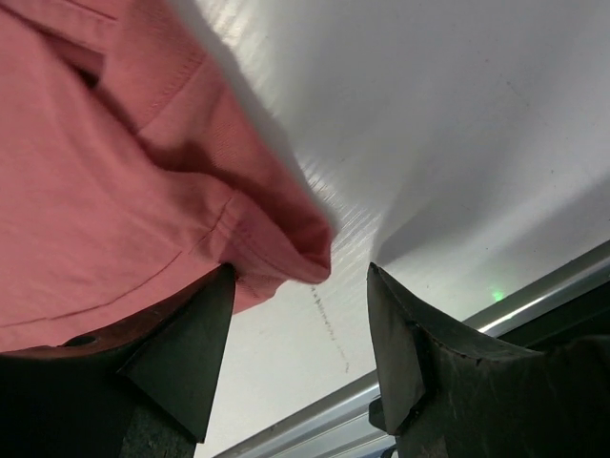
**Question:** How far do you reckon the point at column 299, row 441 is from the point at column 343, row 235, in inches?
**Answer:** around 8.0 in

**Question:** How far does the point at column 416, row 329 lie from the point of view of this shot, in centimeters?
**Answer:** around 8.3 cm

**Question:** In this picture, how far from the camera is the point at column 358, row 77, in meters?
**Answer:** around 0.109 m

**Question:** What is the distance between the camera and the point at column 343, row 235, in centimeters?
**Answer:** around 14.7 cm

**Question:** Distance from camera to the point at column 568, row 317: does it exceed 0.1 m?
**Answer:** yes

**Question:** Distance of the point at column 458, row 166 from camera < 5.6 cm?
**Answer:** no

